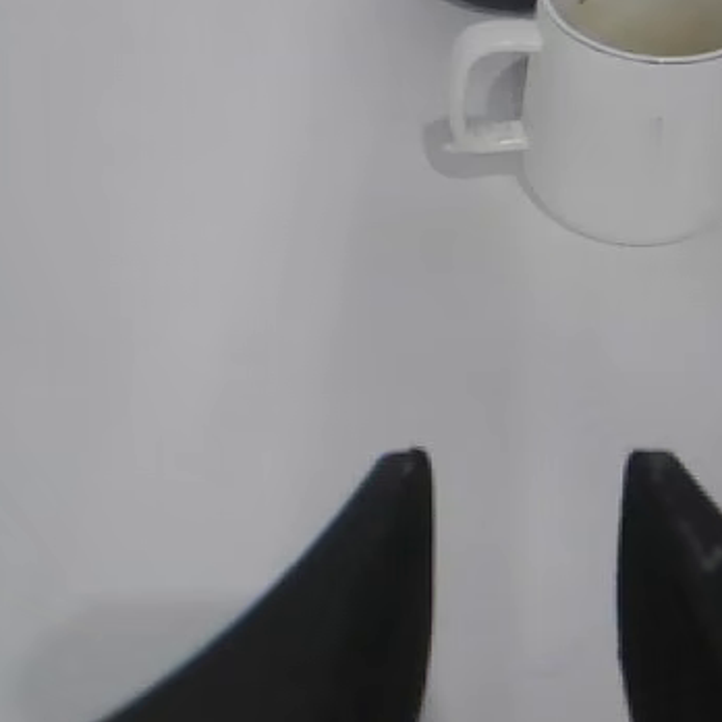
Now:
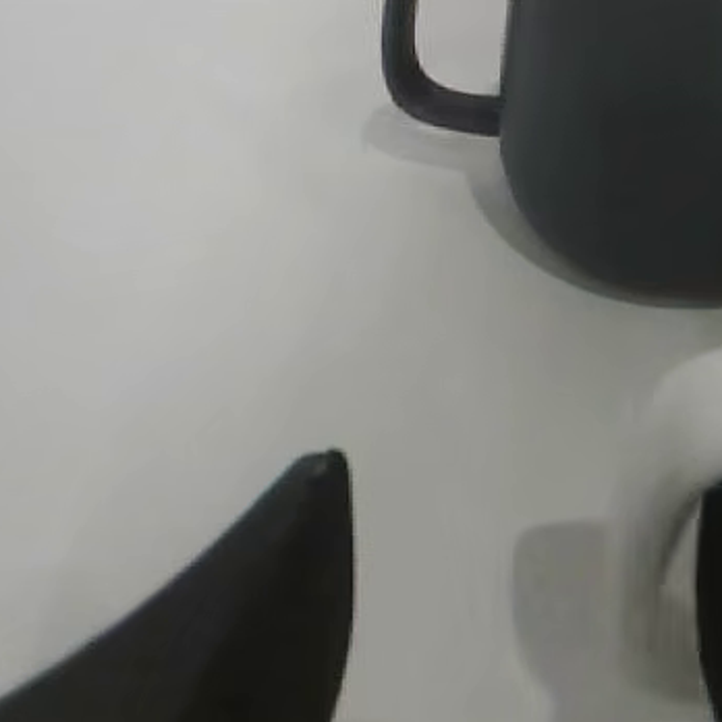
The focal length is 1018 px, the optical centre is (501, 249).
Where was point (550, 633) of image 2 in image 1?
[431, 128]
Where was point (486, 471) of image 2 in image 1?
[409, 78]
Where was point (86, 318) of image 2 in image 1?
[219, 17]
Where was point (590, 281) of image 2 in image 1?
[462, 3]
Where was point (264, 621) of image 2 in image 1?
on the gripper
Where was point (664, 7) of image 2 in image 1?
out of view
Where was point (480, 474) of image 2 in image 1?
[406, 79]
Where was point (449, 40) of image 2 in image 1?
out of view
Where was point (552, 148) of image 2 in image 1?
out of view
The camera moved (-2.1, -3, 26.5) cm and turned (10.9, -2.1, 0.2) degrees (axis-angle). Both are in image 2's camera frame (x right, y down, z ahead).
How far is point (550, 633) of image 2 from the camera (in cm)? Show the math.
Match in image 1: (431, 128)
Lens distortion: small
Without the rotation = (431, 128) rotated by (-10.9, 2.1, -0.2) degrees = (469, 323)
Disparity in y = 323 − 633 = -310 px
Pixels from centre = 323 − 249 = 74 px
Depth = (focal length × move down − pixels from centre × move ahead) / disparity = (1018 × (-3) − 74 × 26.5) / (-310) = (-3054 − 1961) / (-310) = -5015 / (-310) = 16.2 cm
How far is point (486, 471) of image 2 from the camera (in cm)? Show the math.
Match in image 1: (409, 78)
Lens distortion: small
Without the rotation = (409, 78) rotated by (-10.9, 2.1, -0.2) degrees = (447, 274)
Disparity in y = 274 − 471 = -197 px
Pixels from centre = 274 − 249 = 25 px
Depth = (focal length × move down − pixels from centre × move ahead) / disparity = (1018 × (-3) − 25 × 26.5) / (-197) = (-3054 − 662.5) / (-197) = -3716.5 / (-197) = 18.9 cm
